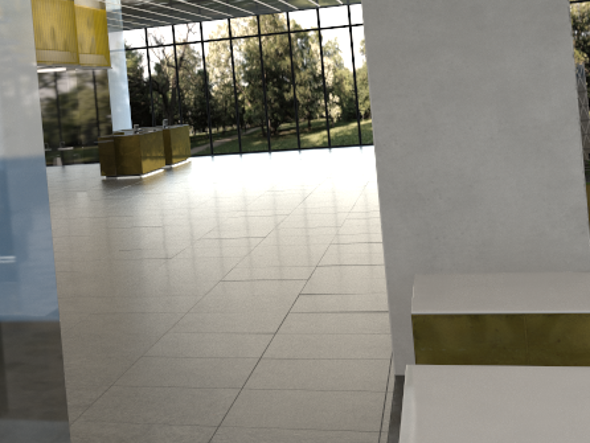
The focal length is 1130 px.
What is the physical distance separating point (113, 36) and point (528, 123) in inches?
1563

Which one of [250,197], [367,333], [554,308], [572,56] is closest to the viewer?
[554,308]

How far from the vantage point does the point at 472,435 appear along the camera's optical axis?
527cm

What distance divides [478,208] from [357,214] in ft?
44.2

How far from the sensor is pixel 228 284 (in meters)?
16.4

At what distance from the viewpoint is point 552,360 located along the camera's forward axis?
793 centimetres

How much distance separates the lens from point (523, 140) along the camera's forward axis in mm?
10822

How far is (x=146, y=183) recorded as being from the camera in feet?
121

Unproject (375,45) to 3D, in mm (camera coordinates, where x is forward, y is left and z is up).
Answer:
(10840, -683, 1586)

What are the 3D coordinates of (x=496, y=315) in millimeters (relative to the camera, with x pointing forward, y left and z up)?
(7934, -1167, -566)

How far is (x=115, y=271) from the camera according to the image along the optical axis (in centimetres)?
1804

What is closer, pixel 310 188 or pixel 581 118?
pixel 581 118

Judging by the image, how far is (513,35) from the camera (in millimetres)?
10718

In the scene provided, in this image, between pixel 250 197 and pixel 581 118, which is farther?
pixel 250 197

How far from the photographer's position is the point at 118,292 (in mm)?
16056

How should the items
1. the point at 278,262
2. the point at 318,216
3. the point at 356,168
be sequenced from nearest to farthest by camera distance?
the point at 278,262, the point at 318,216, the point at 356,168

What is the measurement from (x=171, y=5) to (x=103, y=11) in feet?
8.49

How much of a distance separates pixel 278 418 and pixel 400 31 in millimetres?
3614

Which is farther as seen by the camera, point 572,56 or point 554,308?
point 572,56

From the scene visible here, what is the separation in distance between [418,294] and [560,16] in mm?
3321

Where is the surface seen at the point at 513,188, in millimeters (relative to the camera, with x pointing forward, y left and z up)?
(10876, -1764, 312)

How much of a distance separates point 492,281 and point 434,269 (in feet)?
6.48

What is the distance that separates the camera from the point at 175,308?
48.3 ft
